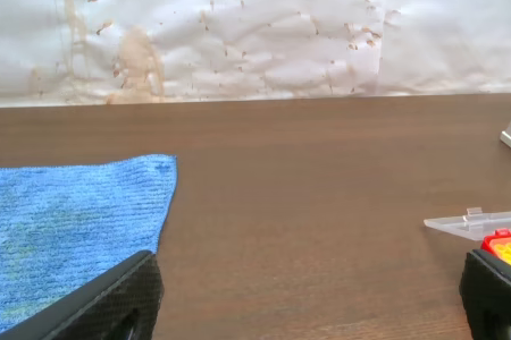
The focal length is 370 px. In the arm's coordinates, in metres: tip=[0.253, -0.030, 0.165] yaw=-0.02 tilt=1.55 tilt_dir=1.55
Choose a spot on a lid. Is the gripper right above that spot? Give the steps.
Lid: pixel (472, 226)
Where the gripper would land: below the image
Gap right in the image ~ 0.168 m
Gap up in the image ~ 0.224 m
Image right, in the arm's axes = (cos(yaw), sin(yaw)) = (cos(-0.02), sin(-0.02)) = (1.000, -0.020)
Image up, in the arm's axes = (-sin(yaw), cos(yaw)) = (0.020, 1.000)
Move = gap right * image right + gap up * image up = 0.168 * (1.000, -0.020) + 0.224 * (0.020, 1.000) = (0.172, 0.221) m
Goal = tip + move = (0.253, -0.030) + (0.172, 0.221) = (0.425, 0.191) m
Length of the move = sqrt(0.172**2 + 0.221**2) = 0.280 m
Lined up (within 0.02 m)? 0.280 >= 0.02, so no
